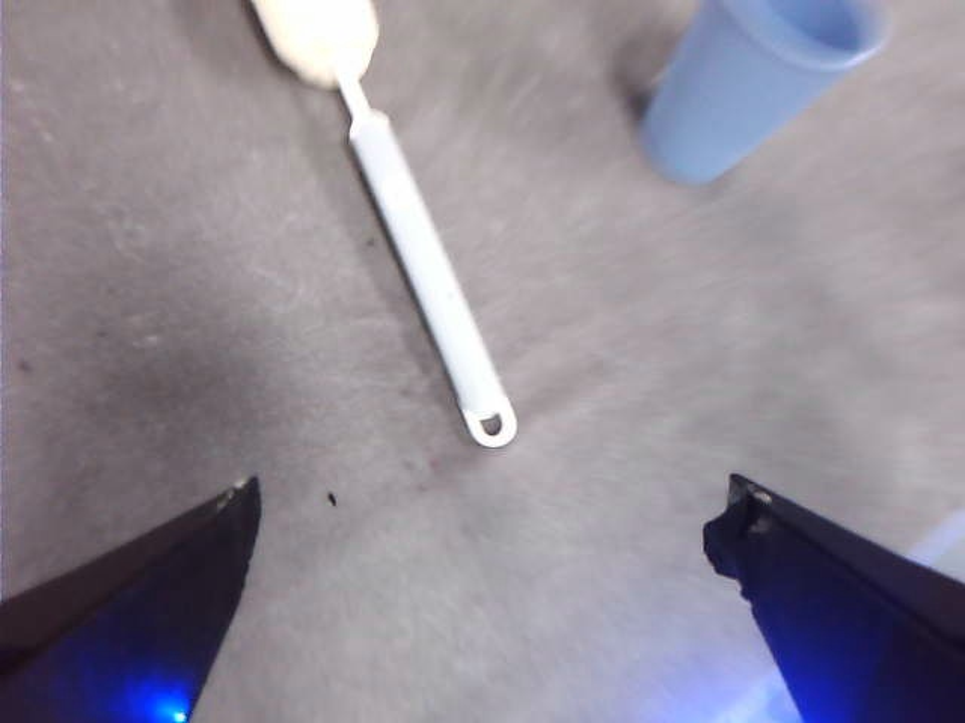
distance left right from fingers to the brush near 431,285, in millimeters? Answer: left 27 millimeters
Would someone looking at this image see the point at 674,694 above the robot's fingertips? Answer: no
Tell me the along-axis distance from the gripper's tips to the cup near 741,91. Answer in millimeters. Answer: 234 millimeters
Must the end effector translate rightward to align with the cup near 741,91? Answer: yes
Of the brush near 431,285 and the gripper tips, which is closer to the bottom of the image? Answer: the gripper tips
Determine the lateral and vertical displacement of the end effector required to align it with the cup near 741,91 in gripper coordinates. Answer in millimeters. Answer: right 116 millimeters and up 78 millimeters
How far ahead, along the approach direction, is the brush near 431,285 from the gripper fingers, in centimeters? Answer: 18.1 centimeters
